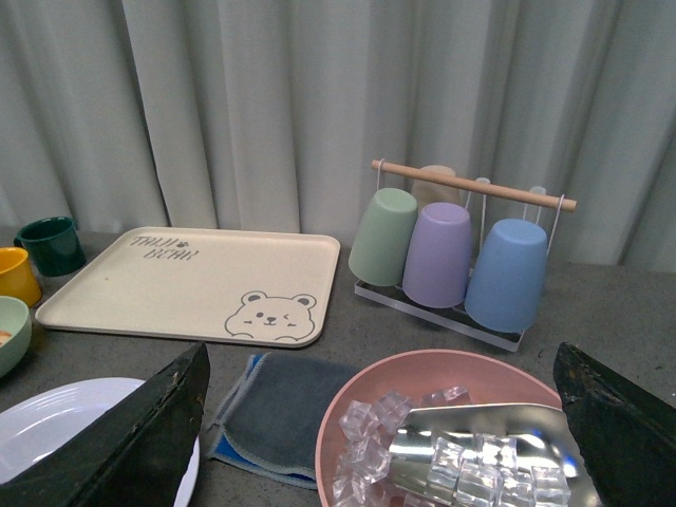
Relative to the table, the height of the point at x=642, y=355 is 0.0 centimetres.
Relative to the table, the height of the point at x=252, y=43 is 31.8 centimetres.
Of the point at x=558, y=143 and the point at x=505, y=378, the point at x=558, y=143 is higher.
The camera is 34.7 centimetres above the table.
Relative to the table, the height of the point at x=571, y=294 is 0.0 centimetres.
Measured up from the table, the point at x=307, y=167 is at 13.6 centimetres.
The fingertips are 27.8 centimetres off the table.
